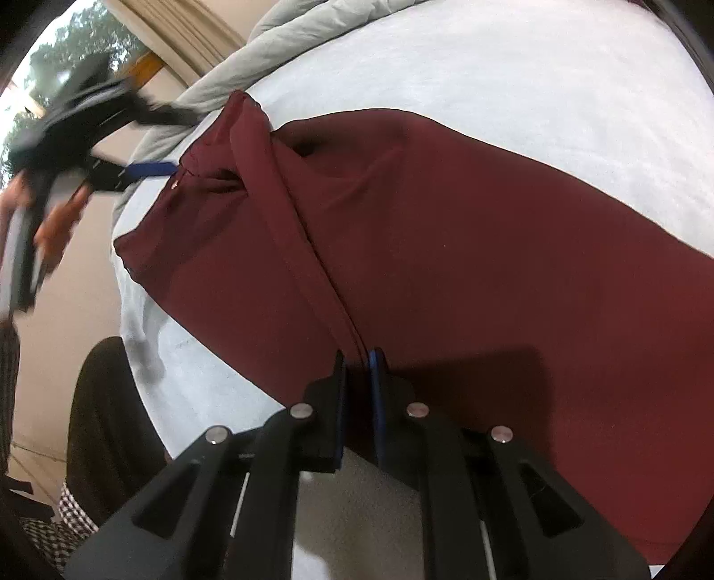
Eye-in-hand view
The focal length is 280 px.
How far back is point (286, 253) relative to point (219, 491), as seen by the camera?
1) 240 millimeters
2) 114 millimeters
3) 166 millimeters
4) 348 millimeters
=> 2
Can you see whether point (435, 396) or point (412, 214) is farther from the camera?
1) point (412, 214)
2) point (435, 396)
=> 1
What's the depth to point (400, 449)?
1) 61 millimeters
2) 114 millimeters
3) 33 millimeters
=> 1
